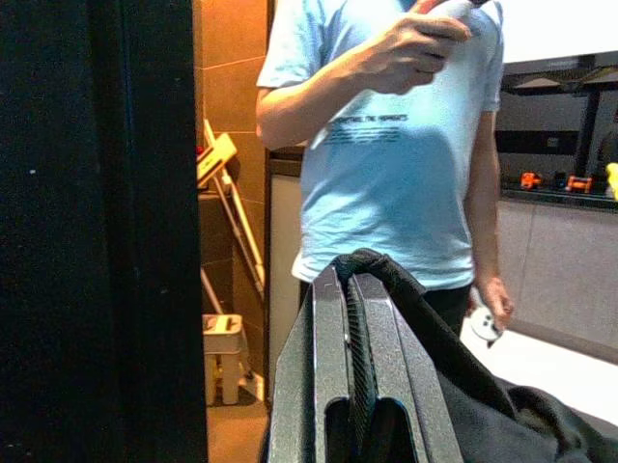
1. Could you estimate how far the point at column 383, row 245 is from the camera?
1) 68 cm
2) 38 cm
1) 68 cm
2. Could you estimate how far the point at column 446, row 87 is from the camera?
1) 12 cm
2) 65 cm
3) 37 cm
4) 21 cm
2) 65 cm
3. Could you estimate how far the point at column 368, row 392 is from the camera?
1) 12 cm
2) 7 cm
2) 7 cm
4. Could you estimate how far the point at column 347, row 285 is from the camera?
1) 10 cm
2) 15 cm
3) 31 cm
4) 21 cm
1) 10 cm
5. Could you estimate how far the point at column 340, row 135 is from the camera?
1) 34 cm
2) 67 cm
2) 67 cm
6. Could you estimate how far the point at column 439, row 324 is from the camera?
1) 39 cm
2) 72 cm
3) 22 cm
4) 12 cm
4) 12 cm
7. How much distance separates the camera from the point at column 386, row 167?
1) 66 cm
2) 142 cm
1) 66 cm
